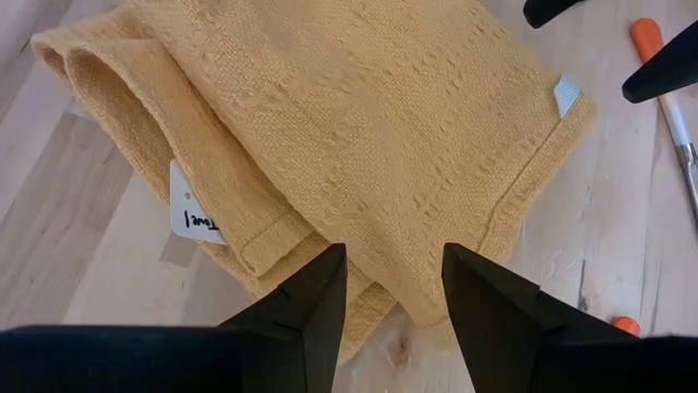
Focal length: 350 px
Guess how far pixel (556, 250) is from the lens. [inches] It's roughly 8.6 in from the lens.
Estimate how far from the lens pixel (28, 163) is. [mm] I'd say 175 mm.
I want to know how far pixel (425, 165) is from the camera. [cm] I'd say 17.4 cm.
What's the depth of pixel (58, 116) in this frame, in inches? The depth is 7.1 in.
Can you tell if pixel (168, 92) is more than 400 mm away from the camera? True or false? False.
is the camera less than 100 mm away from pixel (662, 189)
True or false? False.
